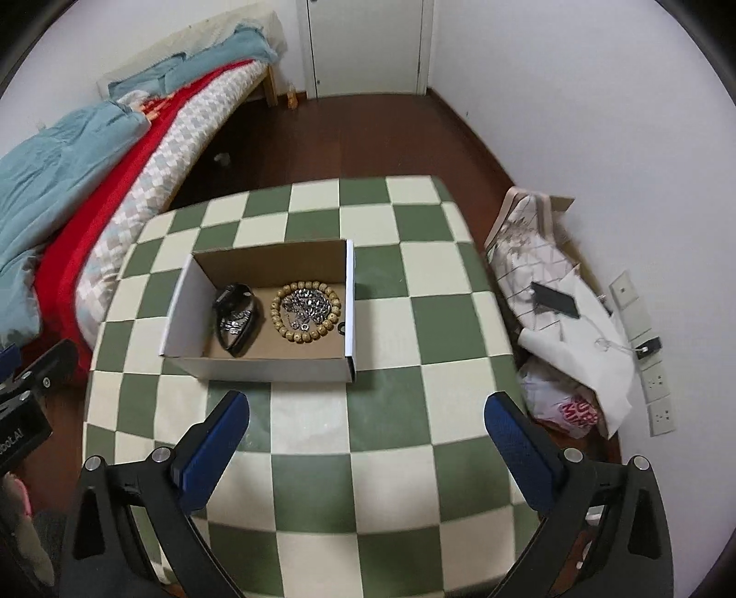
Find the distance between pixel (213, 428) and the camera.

3.1 in

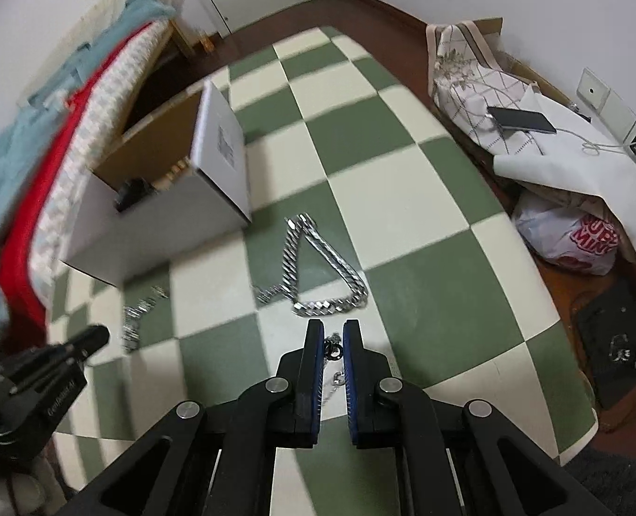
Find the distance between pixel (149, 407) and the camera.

7.4 in

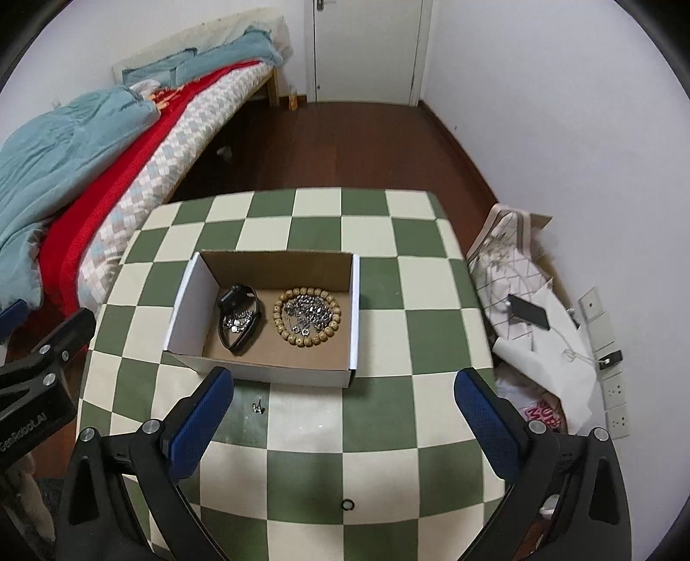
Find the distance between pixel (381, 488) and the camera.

8.3 in

